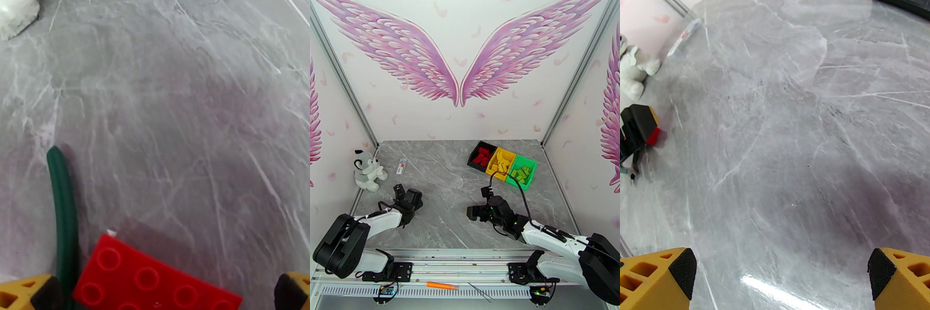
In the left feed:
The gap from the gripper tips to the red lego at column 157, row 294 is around 0.9 cm.
